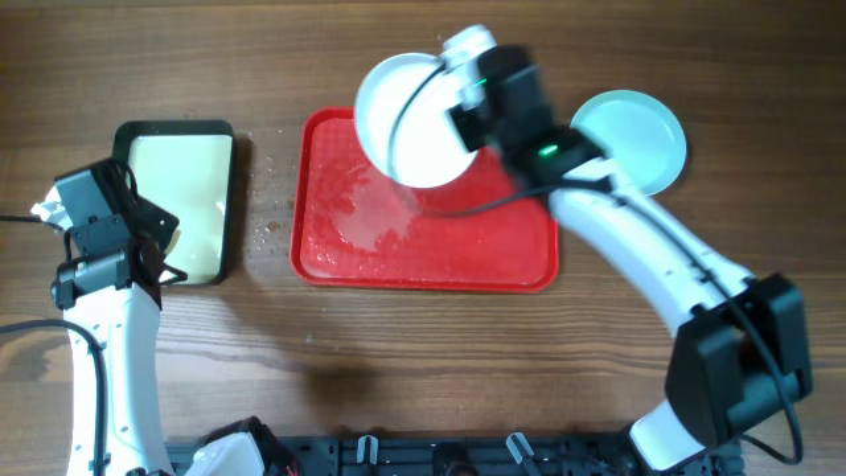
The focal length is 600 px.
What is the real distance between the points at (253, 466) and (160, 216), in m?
0.303
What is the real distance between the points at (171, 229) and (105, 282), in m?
0.205
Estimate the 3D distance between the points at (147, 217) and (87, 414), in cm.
31.1
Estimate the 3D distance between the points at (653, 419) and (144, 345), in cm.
48.6
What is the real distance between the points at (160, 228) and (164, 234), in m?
0.009
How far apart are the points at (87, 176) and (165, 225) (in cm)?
15.8
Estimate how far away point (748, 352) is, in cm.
47.3
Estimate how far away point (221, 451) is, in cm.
63.0
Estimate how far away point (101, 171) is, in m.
0.580
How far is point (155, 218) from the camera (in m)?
0.703
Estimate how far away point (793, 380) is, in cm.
45.9
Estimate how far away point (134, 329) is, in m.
0.494
